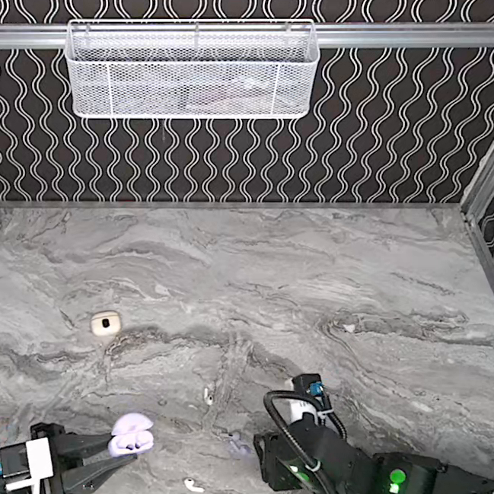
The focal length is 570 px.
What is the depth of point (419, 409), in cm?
93.6
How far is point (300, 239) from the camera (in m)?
1.175
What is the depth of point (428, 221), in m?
1.211
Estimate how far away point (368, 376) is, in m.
0.978
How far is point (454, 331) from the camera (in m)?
1.033
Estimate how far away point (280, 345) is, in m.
1.016
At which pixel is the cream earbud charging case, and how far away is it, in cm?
(103, 324), 101.7 cm
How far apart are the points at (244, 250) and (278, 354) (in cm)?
24.5
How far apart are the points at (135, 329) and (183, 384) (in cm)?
13.8
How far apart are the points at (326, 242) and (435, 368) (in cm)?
32.5
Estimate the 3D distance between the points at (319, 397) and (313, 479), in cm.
12.4
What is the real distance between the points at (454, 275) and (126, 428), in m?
0.797
